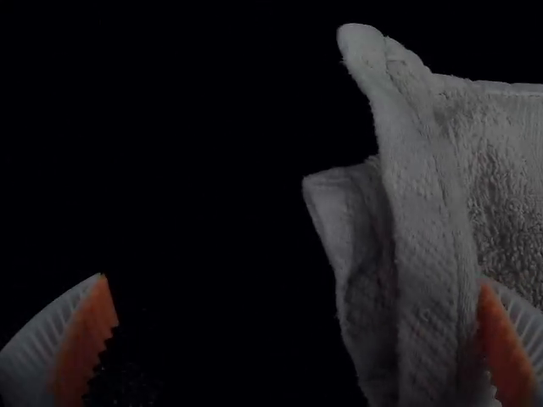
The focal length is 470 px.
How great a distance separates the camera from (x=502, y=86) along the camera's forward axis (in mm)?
161

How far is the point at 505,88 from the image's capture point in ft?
0.53

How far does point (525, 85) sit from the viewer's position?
0.16 meters
